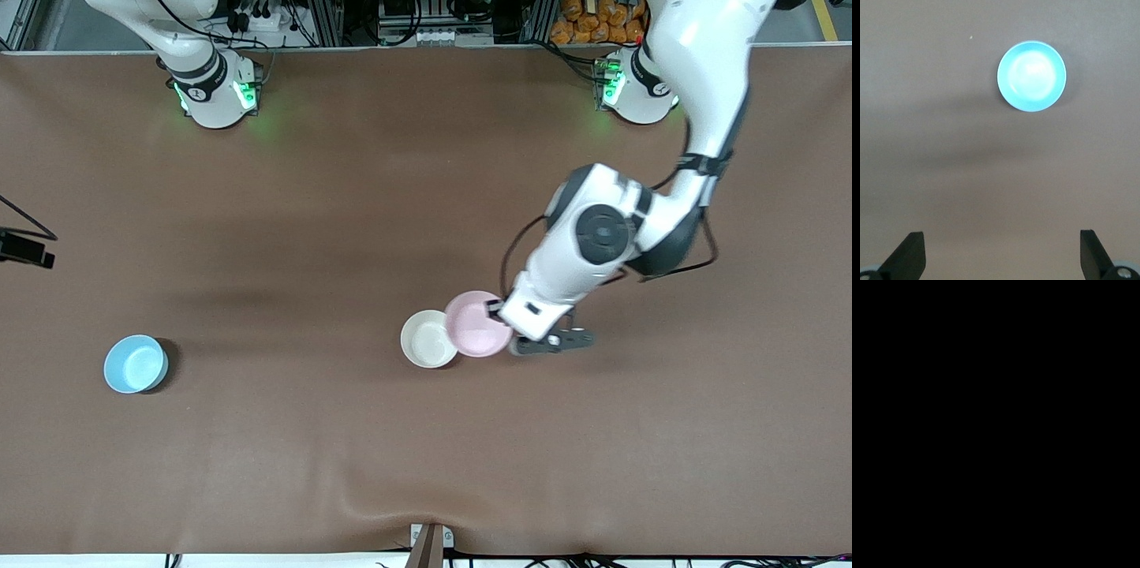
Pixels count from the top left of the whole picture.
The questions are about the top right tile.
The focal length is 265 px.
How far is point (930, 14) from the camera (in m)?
0.483
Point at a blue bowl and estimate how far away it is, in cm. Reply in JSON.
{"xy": [1031, 76], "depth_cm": 49.7}
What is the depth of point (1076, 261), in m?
0.605
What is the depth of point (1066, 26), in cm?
47.7
